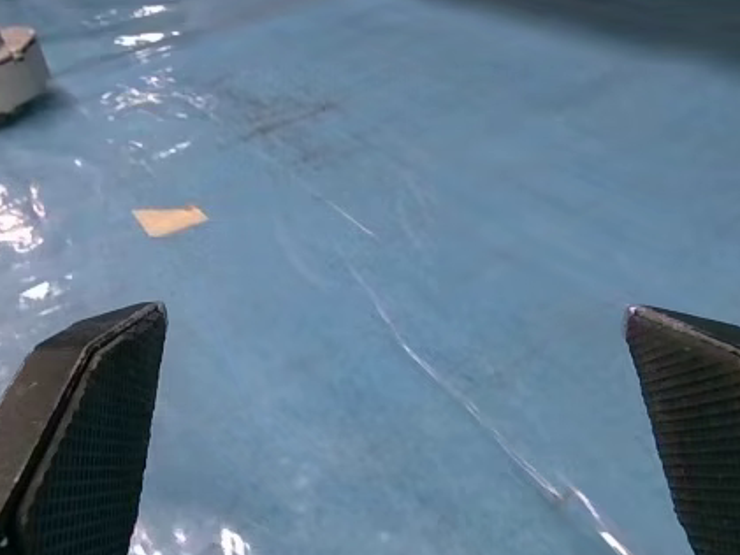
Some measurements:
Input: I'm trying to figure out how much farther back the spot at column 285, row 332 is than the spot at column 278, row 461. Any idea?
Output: Approximately 4.1 cm.
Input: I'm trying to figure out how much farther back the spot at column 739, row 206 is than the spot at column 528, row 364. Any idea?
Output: Approximately 5.7 cm.
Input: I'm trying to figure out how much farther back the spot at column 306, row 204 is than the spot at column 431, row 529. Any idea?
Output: Approximately 12.3 cm.
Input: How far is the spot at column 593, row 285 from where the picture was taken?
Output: Approximately 22.8 cm.
